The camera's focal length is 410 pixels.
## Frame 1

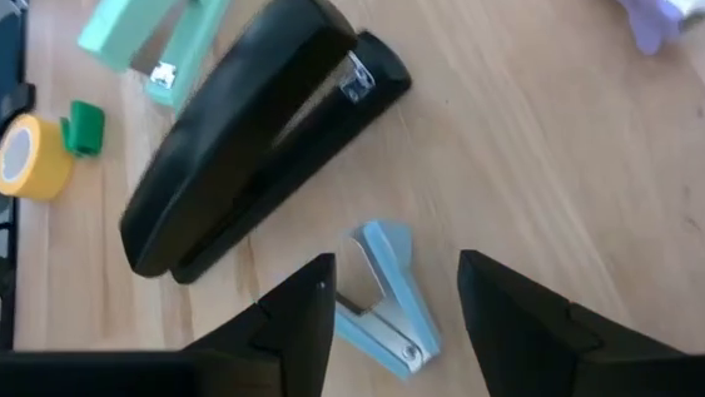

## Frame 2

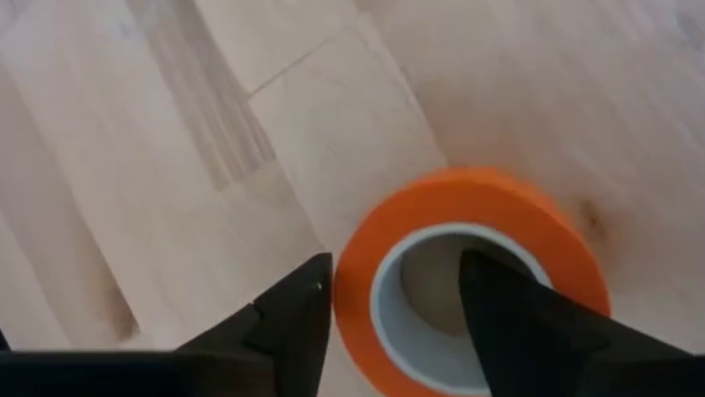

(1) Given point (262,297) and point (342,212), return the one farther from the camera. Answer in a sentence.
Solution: It would be point (342,212).
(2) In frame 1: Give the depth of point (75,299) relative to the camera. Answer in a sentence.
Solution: Point (75,299) sits about 26.7 centimeters away.
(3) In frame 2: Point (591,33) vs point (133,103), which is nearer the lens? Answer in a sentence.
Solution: I'd say point (591,33).
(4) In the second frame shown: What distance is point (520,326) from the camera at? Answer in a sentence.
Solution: I'd estimate 7.4 centimeters.
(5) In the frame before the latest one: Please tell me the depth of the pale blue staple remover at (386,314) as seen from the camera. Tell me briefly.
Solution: 14.4 centimeters from the camera.
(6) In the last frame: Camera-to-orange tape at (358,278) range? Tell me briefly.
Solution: 8.9 centimeters, roughly.
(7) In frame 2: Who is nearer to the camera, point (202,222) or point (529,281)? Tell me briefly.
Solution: Looks like point (529,281).
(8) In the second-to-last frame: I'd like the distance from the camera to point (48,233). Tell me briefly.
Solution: Somewhere near 30.2 centimeters.
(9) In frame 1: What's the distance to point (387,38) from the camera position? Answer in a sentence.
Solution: I'd estimate 18.8 centimeters.
